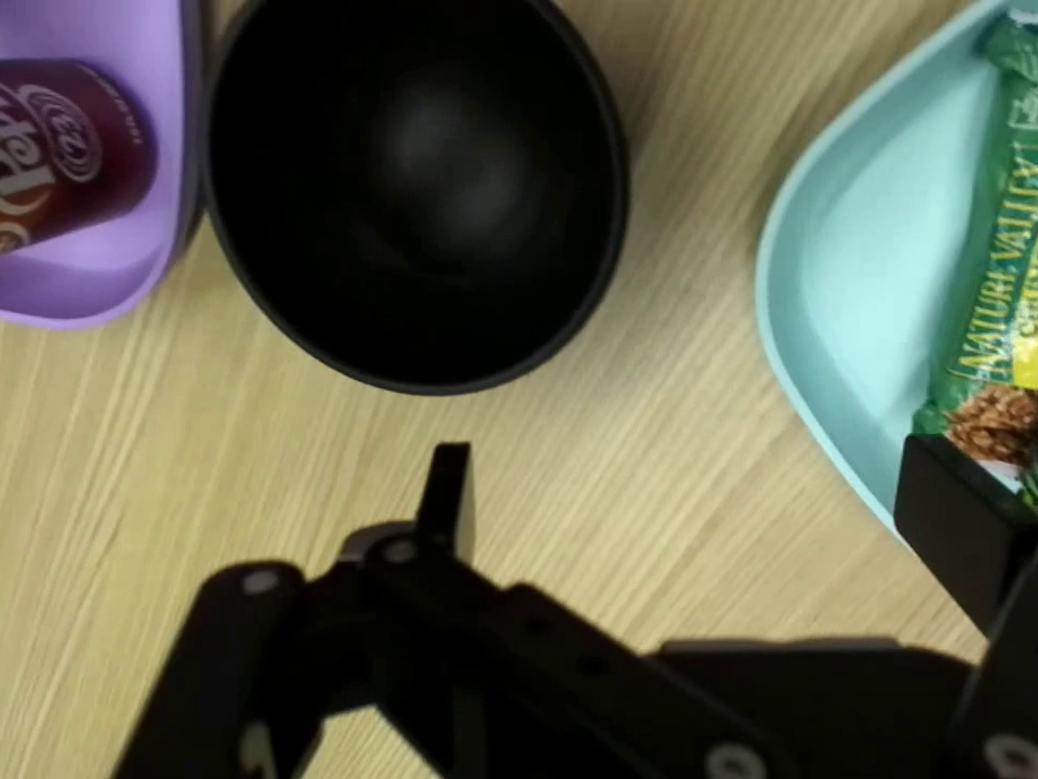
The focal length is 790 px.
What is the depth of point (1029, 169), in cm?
22.1
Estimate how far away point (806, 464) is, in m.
0.29
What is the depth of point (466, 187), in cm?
26.5
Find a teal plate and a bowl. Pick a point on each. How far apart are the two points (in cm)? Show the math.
Teal plate: at (844, 249), depth ≈ 25.4 cm
Bowl: at (412, 216), depth ≈ 26.7 cm
Offset in the image plane ≈ 14.1 cm
Depth offset = 26.7 − 25.4 = 1.3 cm
Total distance = √(offset in the image plane² + depth offset²) = √(14.1² + 1.3²) = 14.2 cm
